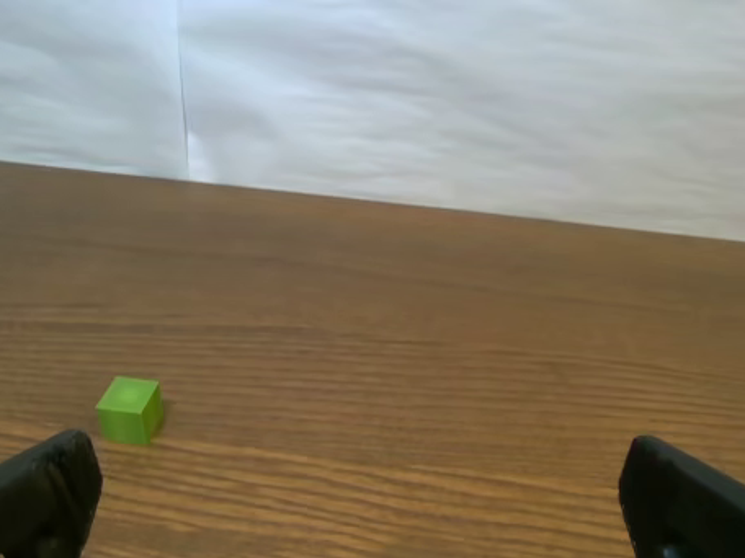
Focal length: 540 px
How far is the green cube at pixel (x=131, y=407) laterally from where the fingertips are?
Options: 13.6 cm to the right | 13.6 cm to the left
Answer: 13.6 cm to the left
